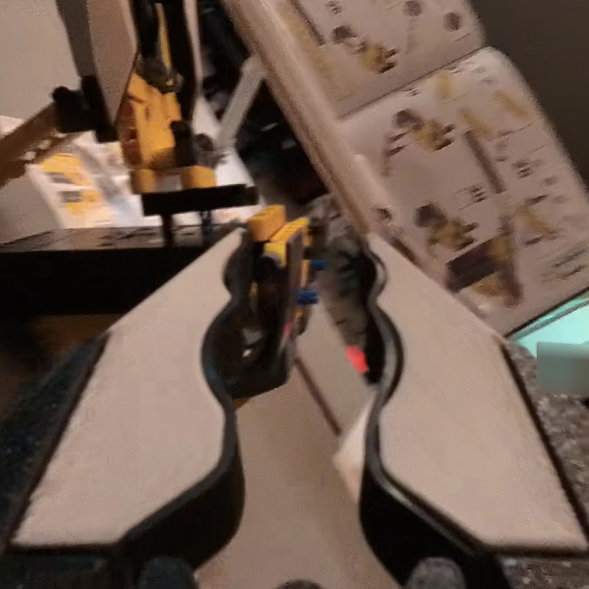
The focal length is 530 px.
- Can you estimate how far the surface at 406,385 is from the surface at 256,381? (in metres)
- 0.081 m
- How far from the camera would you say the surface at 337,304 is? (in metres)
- 3.879 m
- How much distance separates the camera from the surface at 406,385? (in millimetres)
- 85 mm
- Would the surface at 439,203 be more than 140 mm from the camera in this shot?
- yes
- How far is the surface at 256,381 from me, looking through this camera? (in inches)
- 6.3 in
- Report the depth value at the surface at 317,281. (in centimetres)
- 371.6 cm
